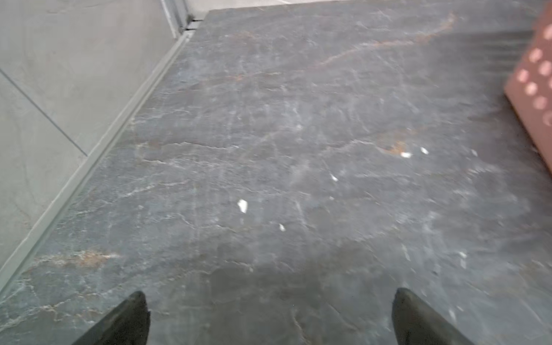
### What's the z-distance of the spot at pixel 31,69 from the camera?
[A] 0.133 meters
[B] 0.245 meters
[B] 0.245 meters

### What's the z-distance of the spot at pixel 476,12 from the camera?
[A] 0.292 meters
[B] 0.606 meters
[A] 0.292 meters

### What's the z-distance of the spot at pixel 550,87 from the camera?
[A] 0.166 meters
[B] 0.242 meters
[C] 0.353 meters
[A] 0.166 meters

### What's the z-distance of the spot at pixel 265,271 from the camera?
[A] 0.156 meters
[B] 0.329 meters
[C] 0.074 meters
[A] 0.156 meters

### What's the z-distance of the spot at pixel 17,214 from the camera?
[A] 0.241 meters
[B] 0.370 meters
[A] 0.241 meters

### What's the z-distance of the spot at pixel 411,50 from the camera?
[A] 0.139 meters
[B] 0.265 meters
[B] 0.265 meters

